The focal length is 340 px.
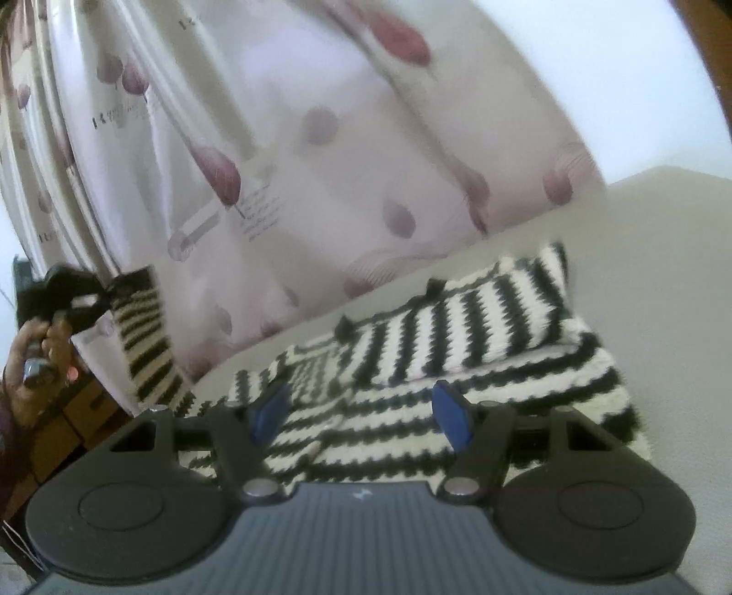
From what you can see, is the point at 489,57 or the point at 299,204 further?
the point at 299,204

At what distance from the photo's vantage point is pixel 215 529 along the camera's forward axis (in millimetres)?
41

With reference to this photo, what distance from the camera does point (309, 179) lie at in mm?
602

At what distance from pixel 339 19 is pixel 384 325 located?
51.3cm

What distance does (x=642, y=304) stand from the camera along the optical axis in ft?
0.662

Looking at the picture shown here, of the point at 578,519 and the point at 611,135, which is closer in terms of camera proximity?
the point at 578,519

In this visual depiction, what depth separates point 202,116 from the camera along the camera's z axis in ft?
1.821

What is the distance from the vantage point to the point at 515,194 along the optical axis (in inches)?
20.57

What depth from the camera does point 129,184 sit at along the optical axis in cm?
69.1

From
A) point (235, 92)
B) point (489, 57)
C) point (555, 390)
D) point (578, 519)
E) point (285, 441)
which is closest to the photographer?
point (578, 519)

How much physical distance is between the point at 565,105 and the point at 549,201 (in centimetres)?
18.2

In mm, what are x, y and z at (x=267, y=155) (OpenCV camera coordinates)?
(-176, -271, 580)

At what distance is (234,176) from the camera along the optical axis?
0.581 m

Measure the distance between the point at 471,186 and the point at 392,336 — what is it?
30.7 cm

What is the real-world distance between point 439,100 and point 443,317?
0.354 meters

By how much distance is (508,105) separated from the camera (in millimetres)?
459

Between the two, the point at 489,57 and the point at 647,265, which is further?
the point at 489,57

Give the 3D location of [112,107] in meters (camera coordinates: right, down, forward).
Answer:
(-0.658, -0.509, 0.606)

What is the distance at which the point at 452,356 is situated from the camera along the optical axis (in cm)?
30.5

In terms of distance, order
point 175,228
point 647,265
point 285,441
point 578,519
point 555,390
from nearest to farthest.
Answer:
point 578,519 → point 555,390 → point 647,265 → point 285,441 → point 175,228

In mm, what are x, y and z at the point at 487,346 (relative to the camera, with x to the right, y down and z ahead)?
(112, 42, 284)

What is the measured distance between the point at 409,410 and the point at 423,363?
6.5cm

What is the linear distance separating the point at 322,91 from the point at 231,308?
1.782ft
